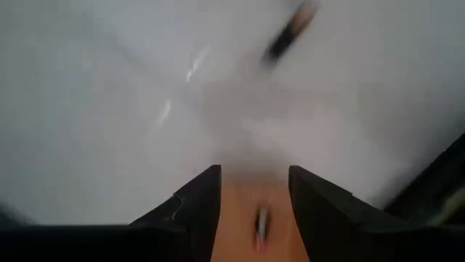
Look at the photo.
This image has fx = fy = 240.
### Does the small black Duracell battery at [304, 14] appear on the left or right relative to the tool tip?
Going by the photo, right.

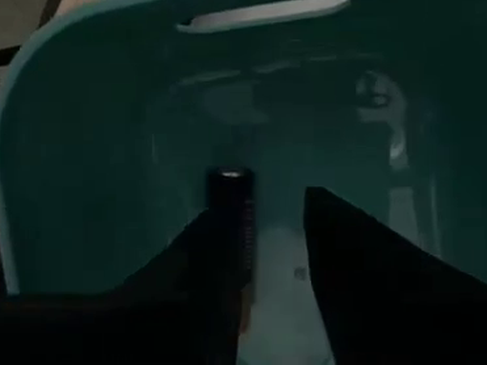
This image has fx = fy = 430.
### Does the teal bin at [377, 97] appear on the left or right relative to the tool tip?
Going by the photo, right.

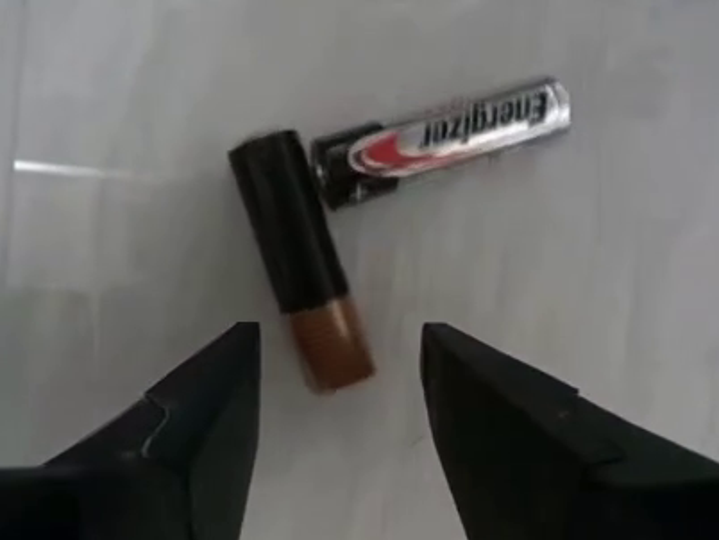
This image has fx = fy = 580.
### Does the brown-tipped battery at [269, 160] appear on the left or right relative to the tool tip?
Going by the photo, left.

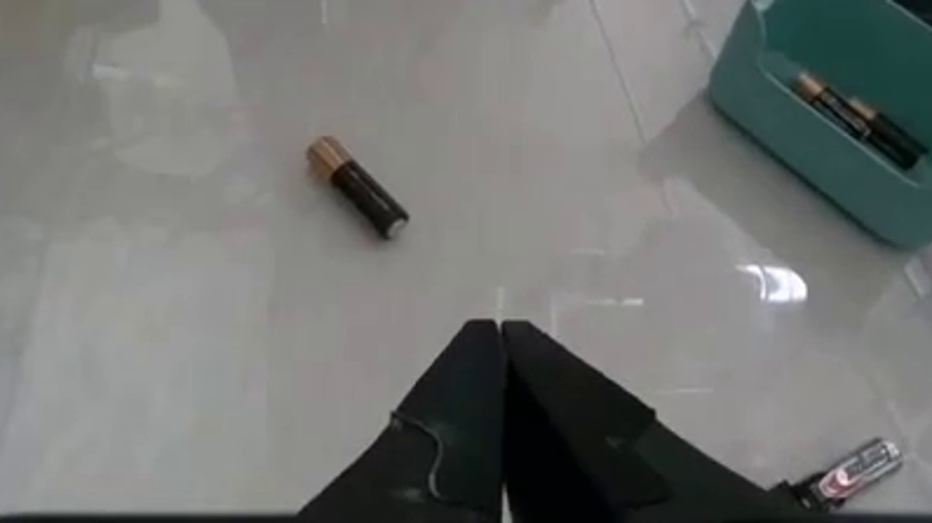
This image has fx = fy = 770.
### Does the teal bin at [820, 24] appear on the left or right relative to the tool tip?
Going by the photo, right.

